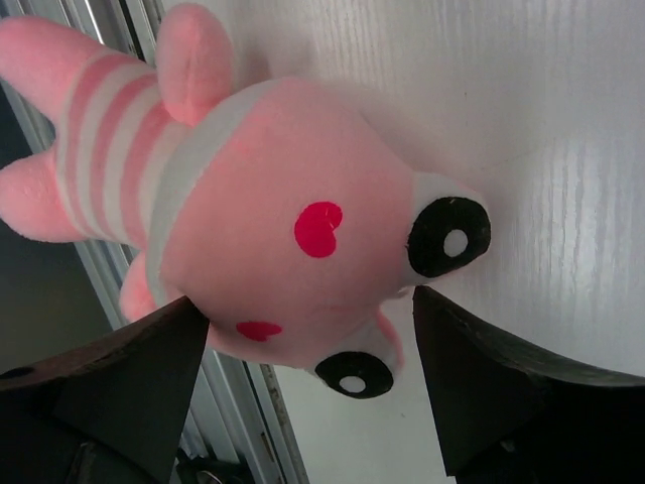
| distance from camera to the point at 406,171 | 0.126 m |
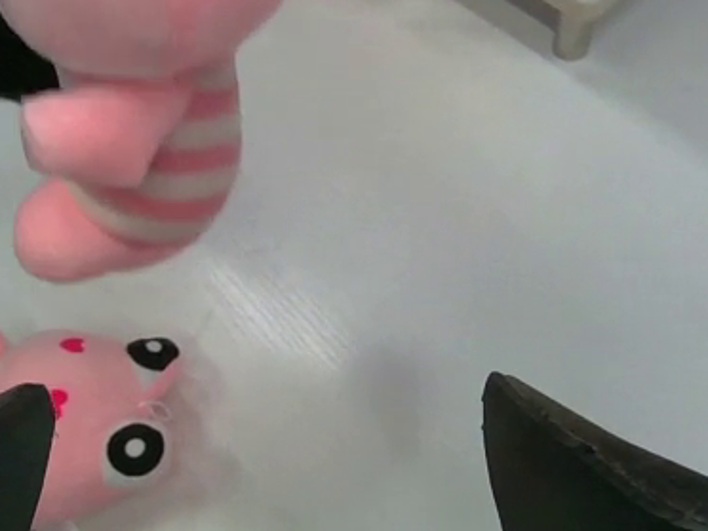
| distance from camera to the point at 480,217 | 0.485 m |
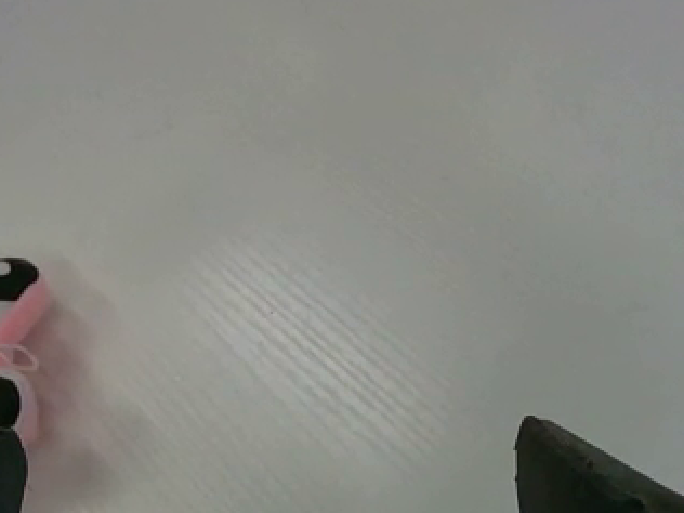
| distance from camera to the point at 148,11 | 0.436 m |
